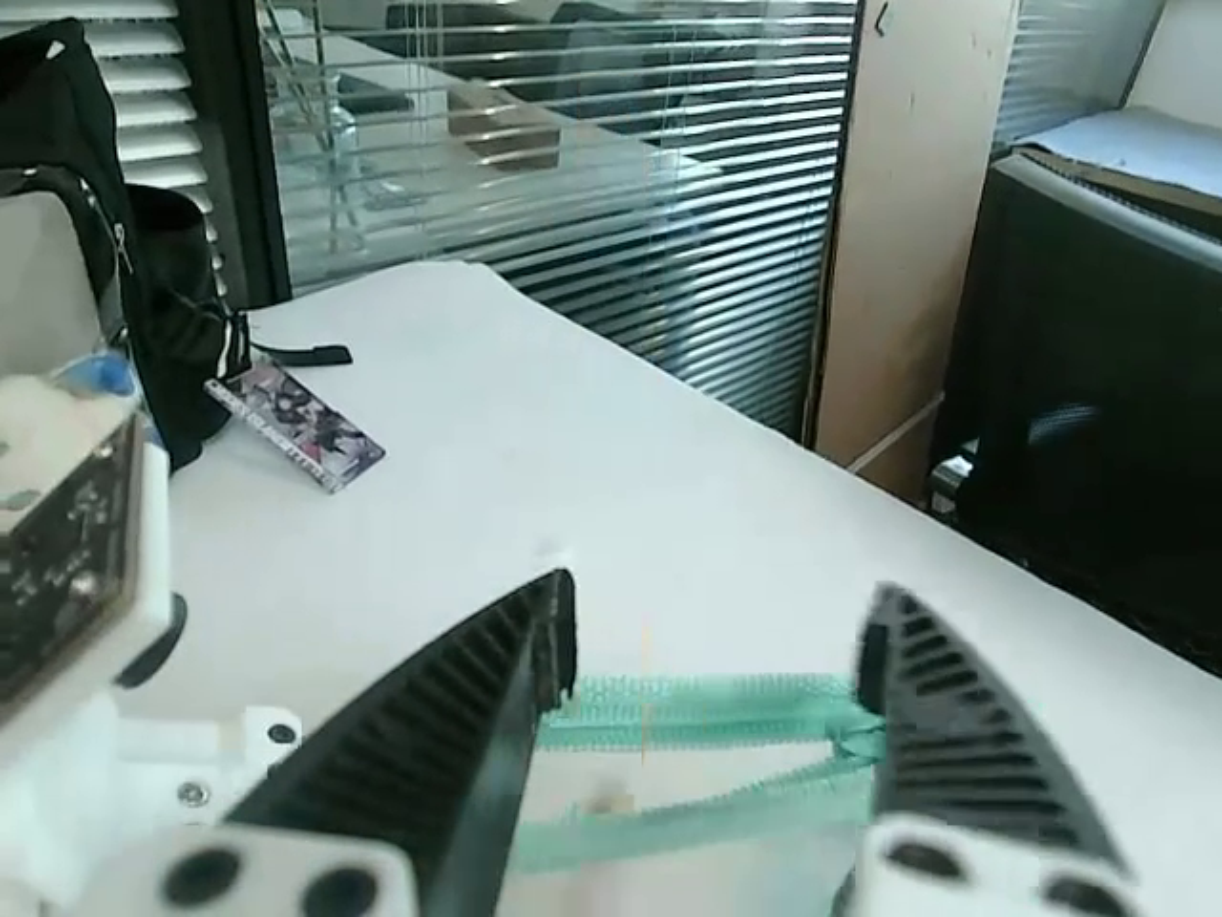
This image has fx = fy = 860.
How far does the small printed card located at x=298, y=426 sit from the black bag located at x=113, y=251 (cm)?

Looks like 13.8 centimetres.

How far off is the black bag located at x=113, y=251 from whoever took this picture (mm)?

It's roughly 421 millimetres from the lens.

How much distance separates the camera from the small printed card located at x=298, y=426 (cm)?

Close to 51.9 centimetres.

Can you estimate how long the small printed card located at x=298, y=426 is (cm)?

It comes to about 9.6 centimetres.

